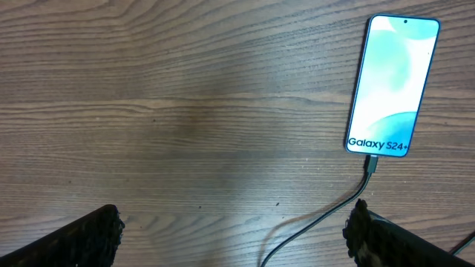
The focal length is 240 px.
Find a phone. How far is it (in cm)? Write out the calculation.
Pixel: (401, 35)
Opposite edges: (379, 154), (406, 16)
Span in pixels = √((406 - 379)² + (154 - 16)²) = 141 px
Actual span ≈ 15.6 cm
Depth = focal length × actual span / span in pixels = 240 × 15.6 / 141 = 26.6 cm
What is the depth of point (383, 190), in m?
0.310
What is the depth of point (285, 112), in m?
0.296
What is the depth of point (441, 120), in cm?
28.8
